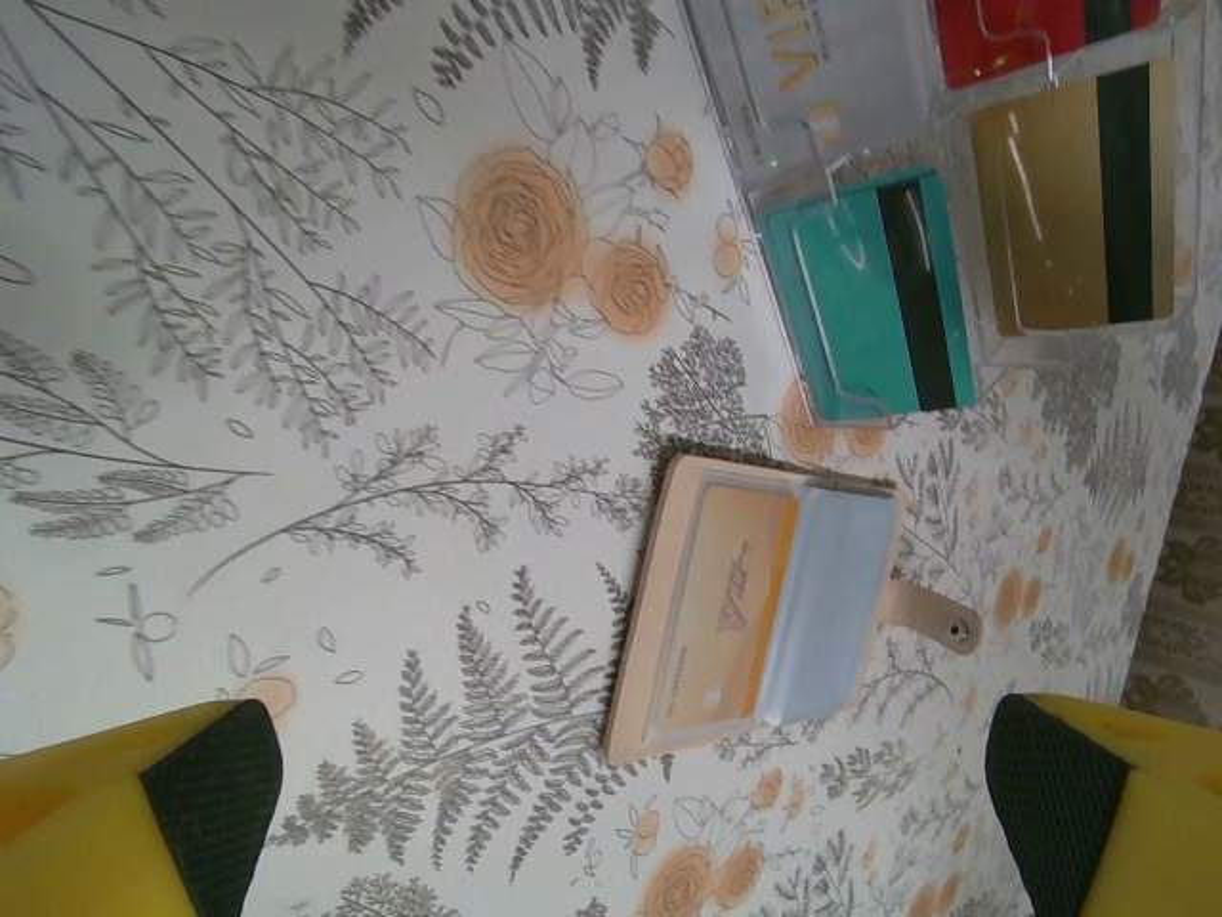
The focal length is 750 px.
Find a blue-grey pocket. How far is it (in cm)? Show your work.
Location: (841, 608)
Edge pixels: (806, 720), (855, 494)
Span in pixels = √((855 − 806)² + (720 − 494)²) = 231 px
Real span ≈ 9.6 cm
Depth = focal length × real span ÷ span in pixels = 750 × 9.6 ÷ 231 = 31.2 cm
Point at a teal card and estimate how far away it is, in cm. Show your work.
Location: (869, 287)
Edge pixels: (781, 312), (958, 284)
Span in pixels = √((958 − 781)² + (312 − 284)²) = 179 px
Real span ≈ 5.7 cm
Depth = focal length × real span ÷ span in pixels = 750 × 5.7 ÷ 179 = 23.9 cm
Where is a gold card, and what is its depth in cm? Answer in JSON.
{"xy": [1079, 211], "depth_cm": 23.7}
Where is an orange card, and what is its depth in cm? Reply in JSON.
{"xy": [720, 602], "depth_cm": 26.0}
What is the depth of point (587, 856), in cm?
25.0
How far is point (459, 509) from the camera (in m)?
0.20
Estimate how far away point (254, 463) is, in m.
0.16
